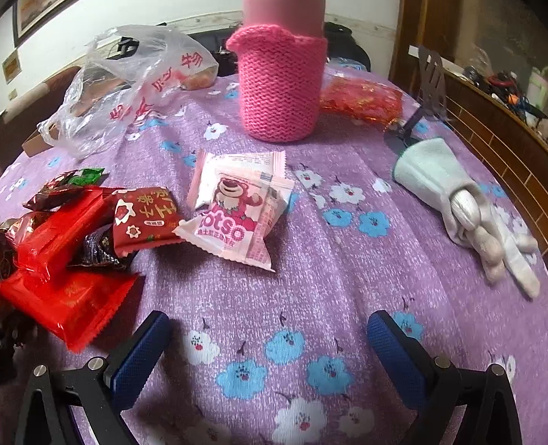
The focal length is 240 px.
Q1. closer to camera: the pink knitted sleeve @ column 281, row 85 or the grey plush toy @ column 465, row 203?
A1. the grey plush toy

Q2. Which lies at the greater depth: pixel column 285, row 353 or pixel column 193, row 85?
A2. pixel column 193, row 85

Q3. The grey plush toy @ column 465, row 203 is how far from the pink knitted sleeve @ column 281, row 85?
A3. 16.2 cm

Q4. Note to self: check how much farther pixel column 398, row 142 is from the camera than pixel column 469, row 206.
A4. 11.8 cm

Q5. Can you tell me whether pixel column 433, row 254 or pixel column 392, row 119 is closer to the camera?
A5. pixel column 433, row 254

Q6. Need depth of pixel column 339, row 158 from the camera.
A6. 20.1 cm

